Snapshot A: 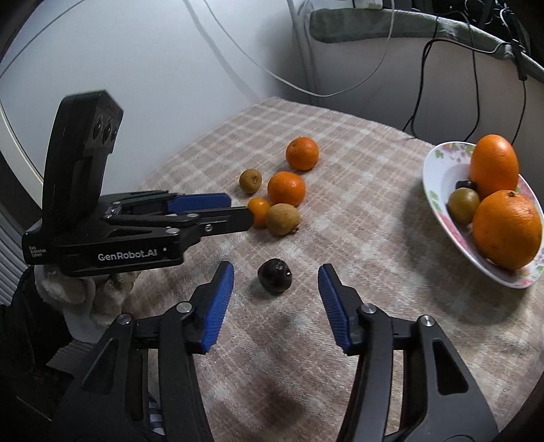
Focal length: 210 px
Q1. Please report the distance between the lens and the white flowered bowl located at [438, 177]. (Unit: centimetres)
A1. Around 15.5 centimeters.

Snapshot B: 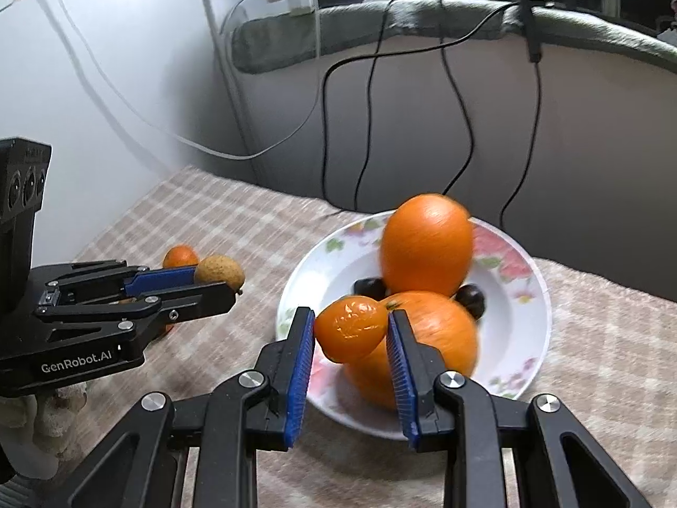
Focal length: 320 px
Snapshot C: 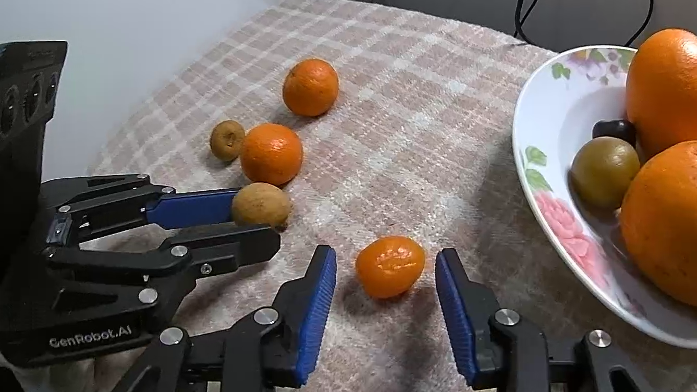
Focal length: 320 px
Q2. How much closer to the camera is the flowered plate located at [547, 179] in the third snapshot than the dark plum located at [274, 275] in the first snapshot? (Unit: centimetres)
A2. 2.0 centimeters.

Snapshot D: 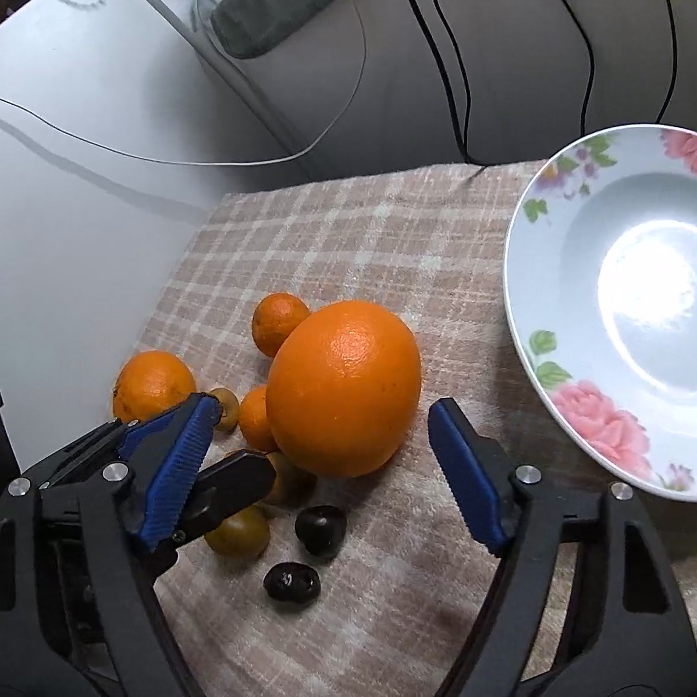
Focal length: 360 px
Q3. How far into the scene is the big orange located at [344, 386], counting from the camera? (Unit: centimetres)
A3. Around 12.2 centimeters.

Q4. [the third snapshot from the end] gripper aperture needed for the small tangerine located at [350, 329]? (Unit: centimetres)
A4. Around 2.8 centimeters.

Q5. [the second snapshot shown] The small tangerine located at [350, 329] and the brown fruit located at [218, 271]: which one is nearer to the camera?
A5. The small tangerine.

